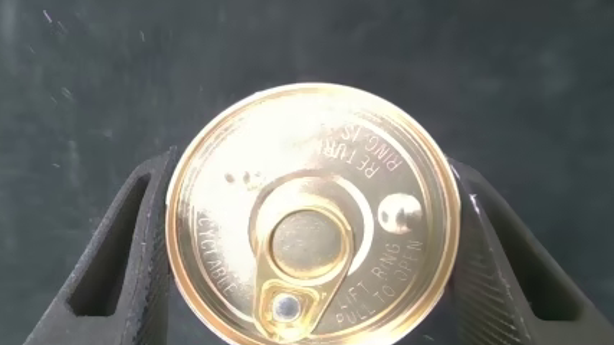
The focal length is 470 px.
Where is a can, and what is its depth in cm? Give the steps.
Location: (309, 243)
Opposite edges: (166, 224), (457, 224)
Span in pixels = 457 - 166 = 291 px
Actual span ≈ 6.6 cm
Distance = focal length * actual span / span in pixels = 470 * 6.6 / 291 = 10.7 cm
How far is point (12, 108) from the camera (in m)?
0.149
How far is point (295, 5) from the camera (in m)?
0.143
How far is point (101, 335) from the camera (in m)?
0.076
